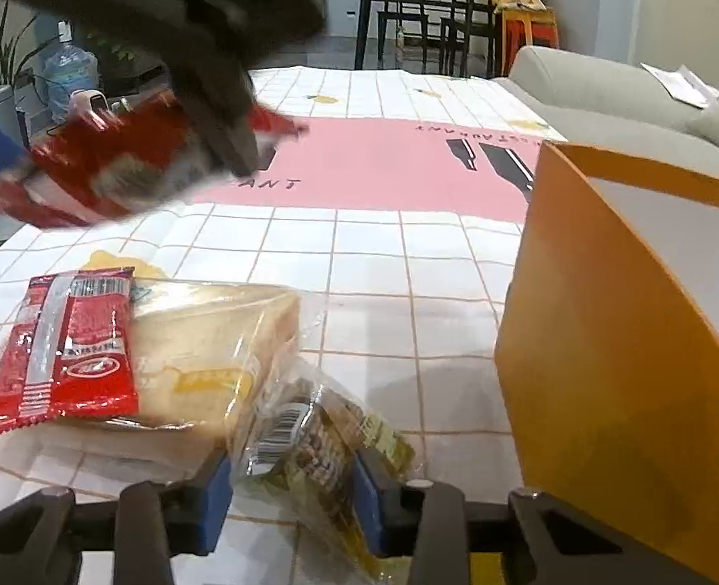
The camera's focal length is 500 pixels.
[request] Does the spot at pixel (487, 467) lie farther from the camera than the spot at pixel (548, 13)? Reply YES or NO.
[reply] NO
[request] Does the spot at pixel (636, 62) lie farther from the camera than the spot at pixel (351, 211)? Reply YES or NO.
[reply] YES
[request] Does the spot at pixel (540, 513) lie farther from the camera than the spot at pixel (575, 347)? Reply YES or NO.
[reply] NO
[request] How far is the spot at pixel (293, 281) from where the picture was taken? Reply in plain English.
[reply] In camera coordinates, the spot at pixel (293, 281) has a depth of 29.5 centimetres.
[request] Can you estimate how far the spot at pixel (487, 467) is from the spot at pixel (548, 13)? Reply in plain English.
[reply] A string stretched from the spot at pixel (548, 13) to the spot at pixel (487, 467) would measure 293.7 centimetres.
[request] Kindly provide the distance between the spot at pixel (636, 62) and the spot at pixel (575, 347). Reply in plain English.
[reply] The spot at pixel (636, 62) and the spot at pixel (575, 347) sit about 277.4 centimetres from each other.
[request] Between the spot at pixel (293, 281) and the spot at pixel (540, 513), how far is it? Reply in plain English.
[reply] Measured in 3D, the distance from the spot at pixel (540, 513) to the spot at pixel (293, 281) is 23.2 centimetres.
